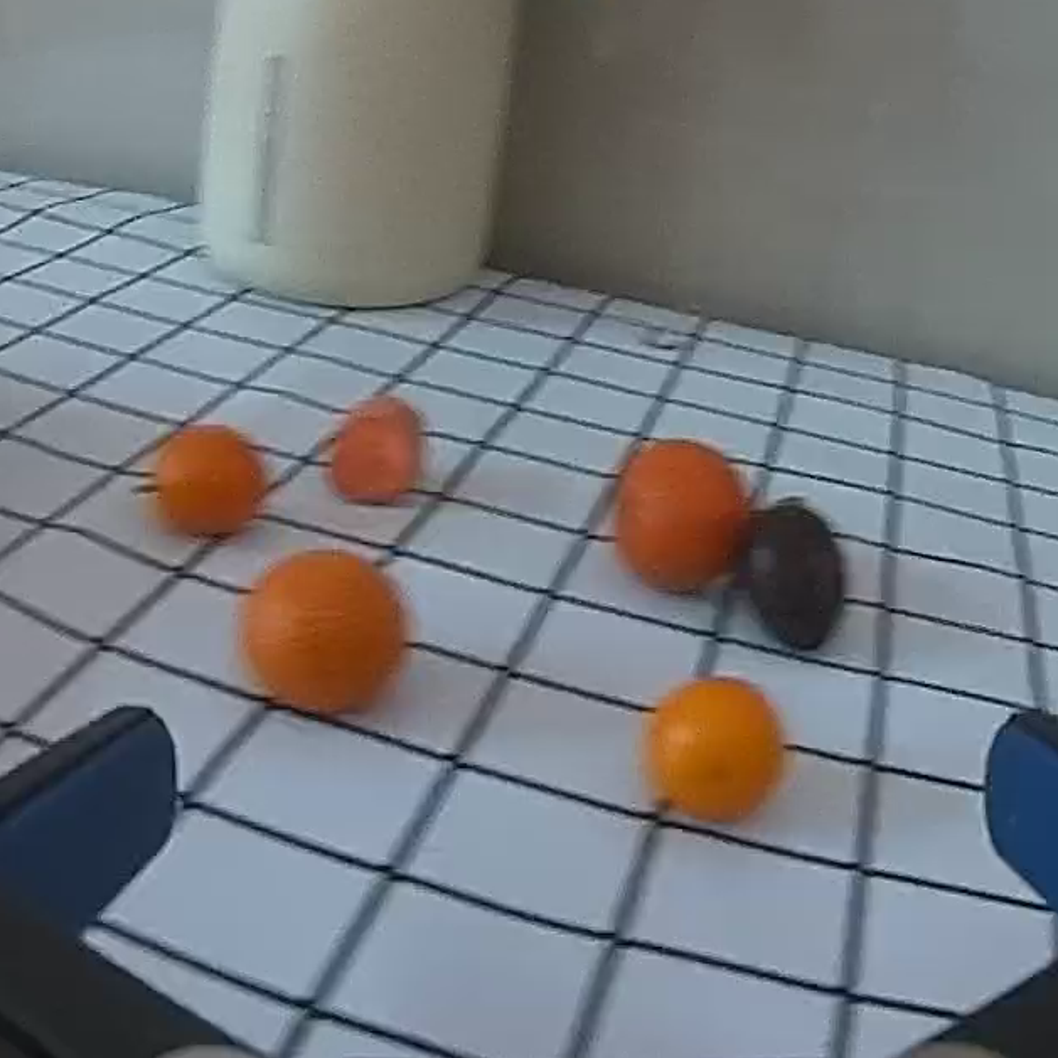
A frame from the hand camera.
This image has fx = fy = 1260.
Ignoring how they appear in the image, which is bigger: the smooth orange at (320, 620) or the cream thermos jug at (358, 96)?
the cream thermos jug
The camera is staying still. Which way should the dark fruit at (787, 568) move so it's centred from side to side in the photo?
left
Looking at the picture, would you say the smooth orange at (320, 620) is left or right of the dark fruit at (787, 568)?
left
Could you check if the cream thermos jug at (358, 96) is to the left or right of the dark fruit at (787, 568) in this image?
left
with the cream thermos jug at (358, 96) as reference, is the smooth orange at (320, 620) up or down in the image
down
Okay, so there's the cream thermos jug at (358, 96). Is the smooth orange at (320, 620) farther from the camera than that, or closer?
closer
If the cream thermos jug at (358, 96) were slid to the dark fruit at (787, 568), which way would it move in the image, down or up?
down
